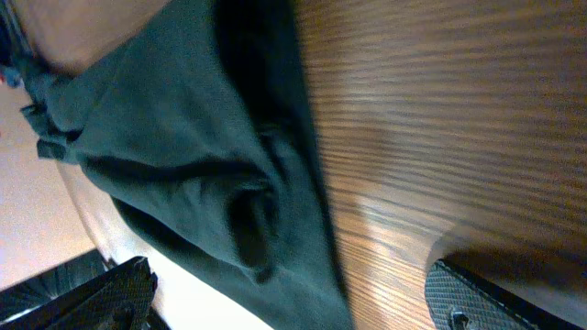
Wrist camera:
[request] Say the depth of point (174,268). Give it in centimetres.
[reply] 33.1 centimeters
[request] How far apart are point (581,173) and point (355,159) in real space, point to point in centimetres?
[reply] 5.8 centimeters
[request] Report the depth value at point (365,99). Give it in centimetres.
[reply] 9.5 centimeters
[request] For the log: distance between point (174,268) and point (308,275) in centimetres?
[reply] 24.3 centimeters
